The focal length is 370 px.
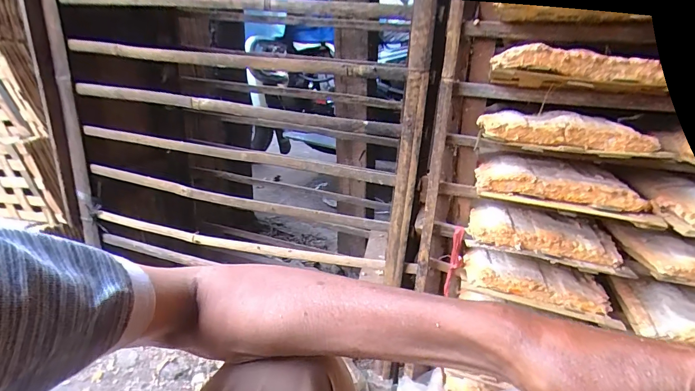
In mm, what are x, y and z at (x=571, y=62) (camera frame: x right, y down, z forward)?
(286, -170, 477)

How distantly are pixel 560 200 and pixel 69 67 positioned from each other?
106.0 centimetres

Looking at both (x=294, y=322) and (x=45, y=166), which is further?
(x=45, y=166)

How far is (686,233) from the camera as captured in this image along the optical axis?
1.562 feet

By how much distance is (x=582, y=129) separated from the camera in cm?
49.6

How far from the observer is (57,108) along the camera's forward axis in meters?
0.90

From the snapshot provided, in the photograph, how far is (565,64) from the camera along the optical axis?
0.48 metres

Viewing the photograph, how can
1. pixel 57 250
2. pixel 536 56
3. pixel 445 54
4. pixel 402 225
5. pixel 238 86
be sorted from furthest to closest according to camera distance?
pixel 238 86 → pixel 402 225 → pixel 445 54 → pixel 536 56 → pixel 57 250

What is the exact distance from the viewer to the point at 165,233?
0.91 metres

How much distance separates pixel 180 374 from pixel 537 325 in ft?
3.10

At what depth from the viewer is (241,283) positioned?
1.024 feet

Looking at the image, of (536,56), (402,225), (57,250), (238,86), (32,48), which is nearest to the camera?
(57,250)

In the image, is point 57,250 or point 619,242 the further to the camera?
point 619,242

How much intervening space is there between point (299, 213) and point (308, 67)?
291 millimetres

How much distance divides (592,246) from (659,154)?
15.4 cm

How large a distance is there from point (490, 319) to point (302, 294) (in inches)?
5.44

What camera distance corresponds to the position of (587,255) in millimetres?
557

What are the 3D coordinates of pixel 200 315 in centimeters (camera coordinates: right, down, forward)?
(-12.0, 9.9, 30.8)

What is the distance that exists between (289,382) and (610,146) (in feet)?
1.61

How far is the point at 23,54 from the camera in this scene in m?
0.87

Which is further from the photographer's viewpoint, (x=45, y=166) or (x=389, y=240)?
(x=45, y=166)

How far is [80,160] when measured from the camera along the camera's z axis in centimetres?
94.3

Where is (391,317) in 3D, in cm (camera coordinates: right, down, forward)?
(3.1, 8.5, 25.9)
